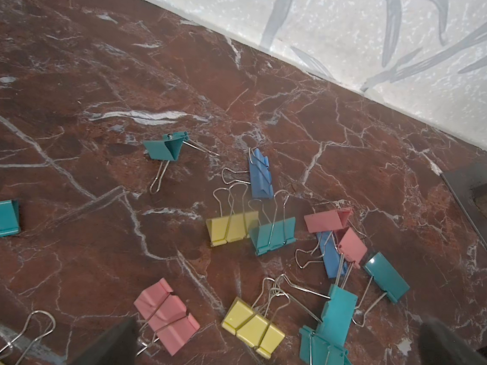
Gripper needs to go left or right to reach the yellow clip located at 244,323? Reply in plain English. To center on the yellow clip located at 244,323, the arm must translate left.
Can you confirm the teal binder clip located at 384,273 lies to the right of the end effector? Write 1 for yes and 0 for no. 1
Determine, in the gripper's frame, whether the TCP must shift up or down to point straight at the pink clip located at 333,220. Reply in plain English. In the gripper's frame, pointing straight at the pink clip located at 333,220 requires the gripper to move down.
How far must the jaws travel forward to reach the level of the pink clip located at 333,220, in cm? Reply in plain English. Only counting the approach direction, the pink clip located at 333,220 is forward of the fingertip plane by 19.0 cm.
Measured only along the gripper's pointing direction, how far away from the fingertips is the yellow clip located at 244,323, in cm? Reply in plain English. To be level with the yellow clip located at 244,323, the gripper must still advance 10.5 cm.
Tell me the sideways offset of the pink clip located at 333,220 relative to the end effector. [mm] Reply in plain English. With respect to the gripper tips, the lateral displacement of the pink clip located at 333,220 is 61 mm to the right.
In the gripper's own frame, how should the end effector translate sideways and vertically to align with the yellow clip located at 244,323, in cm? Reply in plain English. Aligning the claw with the yellow clip located at 244,323 in the gripper's own frame takes 2.7 cm to the left and 13.3 cm down.
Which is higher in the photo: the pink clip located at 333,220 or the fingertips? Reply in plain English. In the photo, the pink clip located at 333,220 appears higher than the fingertips.
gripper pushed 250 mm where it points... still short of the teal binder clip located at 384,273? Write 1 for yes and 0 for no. 0
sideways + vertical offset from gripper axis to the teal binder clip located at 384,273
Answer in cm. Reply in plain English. To center the teal binder clip located at 384,273 on the tool axis, the gripper moves 12.7 cm to the right and 16.1 cm down.
